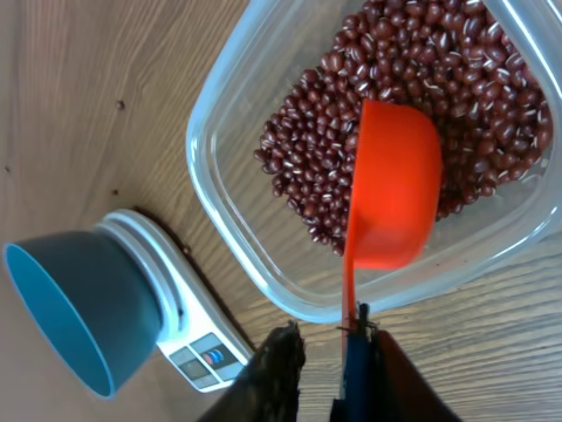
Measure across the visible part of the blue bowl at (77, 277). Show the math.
Real size ≈ 13.7 cm
Opposite edges: (46, 237), (137, 368)
Size in the image = √((137 - 46)² + (368 - 237)²) = 160 px
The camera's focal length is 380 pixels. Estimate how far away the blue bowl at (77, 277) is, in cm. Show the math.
Depth = focal length · real size / size in the image = 380 · 13.7 / 160 = 32.5 cm
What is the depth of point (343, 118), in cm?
17.9
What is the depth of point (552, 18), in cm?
8.8
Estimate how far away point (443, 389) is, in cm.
25.0
